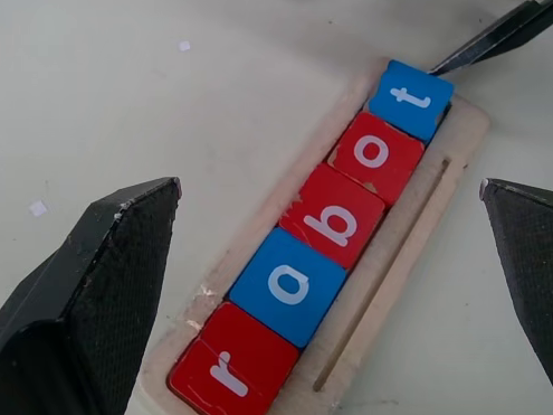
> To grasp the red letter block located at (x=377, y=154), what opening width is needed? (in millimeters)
31 millimeters
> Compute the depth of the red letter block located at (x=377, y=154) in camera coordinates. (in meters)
0.175 meters
